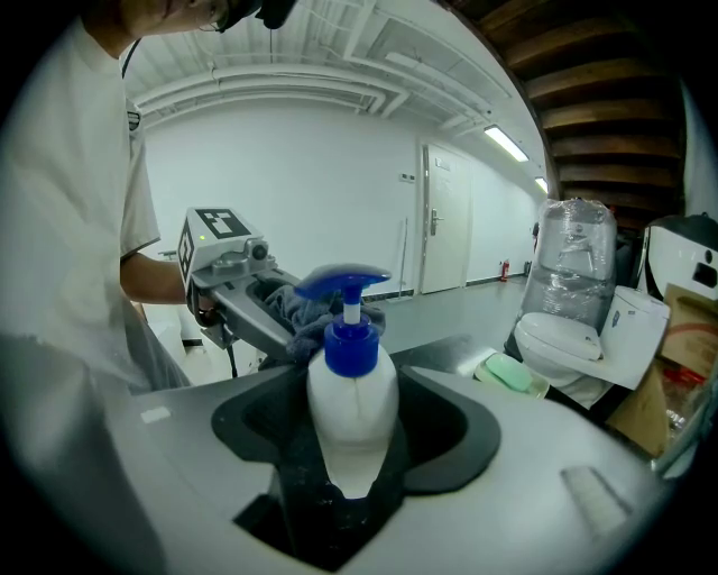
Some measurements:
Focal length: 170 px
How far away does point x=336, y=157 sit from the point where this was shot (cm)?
146.2 cm
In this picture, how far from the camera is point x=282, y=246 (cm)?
153.5 cm
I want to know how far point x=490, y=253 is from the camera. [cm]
246.2 cm
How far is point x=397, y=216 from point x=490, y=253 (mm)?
1976 mm
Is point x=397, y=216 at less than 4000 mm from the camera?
yes
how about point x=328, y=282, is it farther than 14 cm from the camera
no
